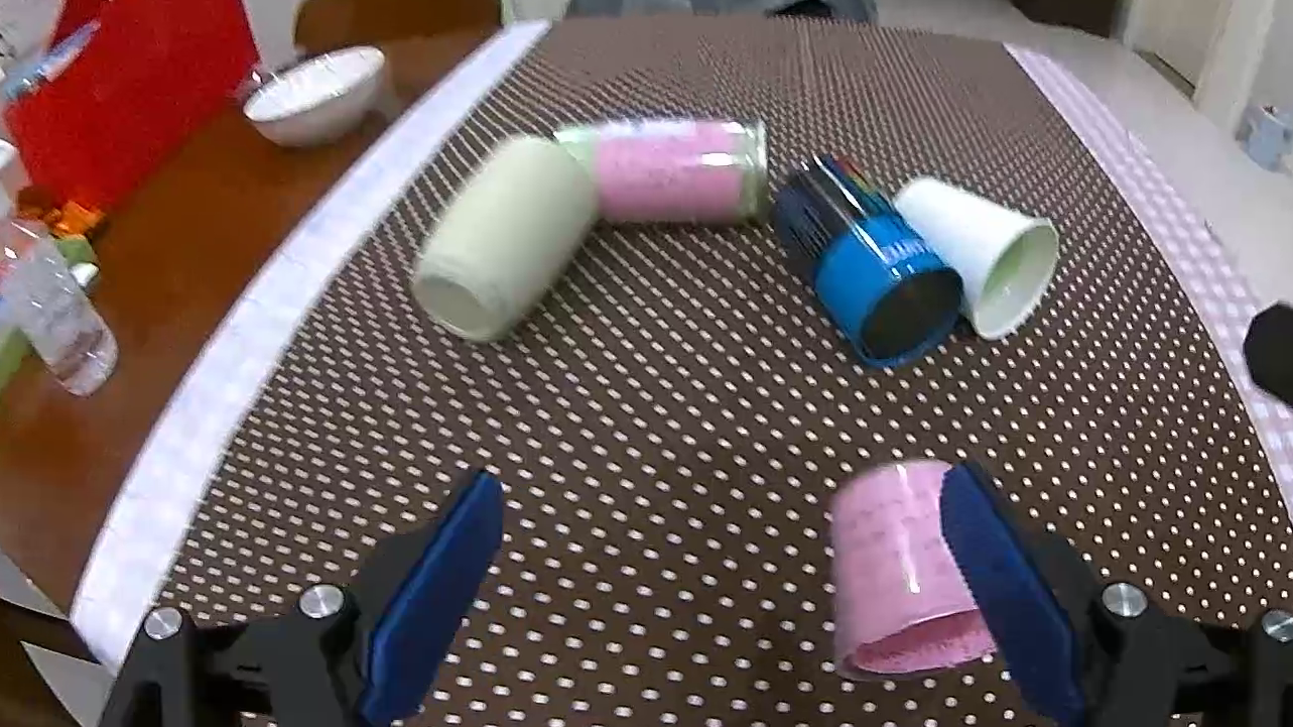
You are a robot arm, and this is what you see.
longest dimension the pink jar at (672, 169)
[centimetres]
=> 10 centimetres
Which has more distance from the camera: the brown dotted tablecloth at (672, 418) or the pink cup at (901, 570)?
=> the brown dotted tablecloth
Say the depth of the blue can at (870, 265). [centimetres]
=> 29 centimetres
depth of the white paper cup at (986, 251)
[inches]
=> 12 inches
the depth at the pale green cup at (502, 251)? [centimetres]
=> 30 centimetres
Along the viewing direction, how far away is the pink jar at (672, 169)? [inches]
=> 14 inches
